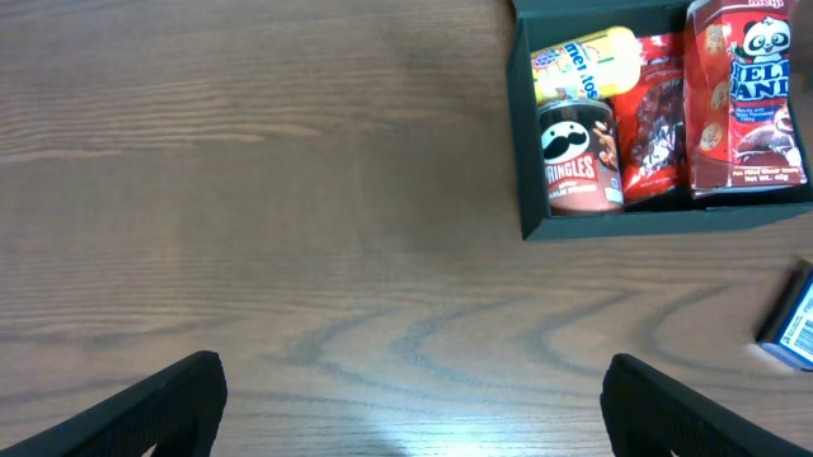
1. Forward gap along the approach axis between gripper tips and the container at x=527, y=152?
Approximately 276 millimetres
2. Forward gap along the approach axis between gripper tips and the Hello Panda box at x=750, y=102?
Approximately 228 millimetres
3. Forward gap along the approach axis between gripper tips and the blue packet at x=794, y=317?
Approximately 194 millimetres
4. Could you tell me how far to the left or right the blue packet at x=794, y=317 is from the fingers?
Right: 311 millimetres
5. Tell me the sideways distance I'd have to cover to line up with the container at x=527, y=152.
Right: 102 millimetres
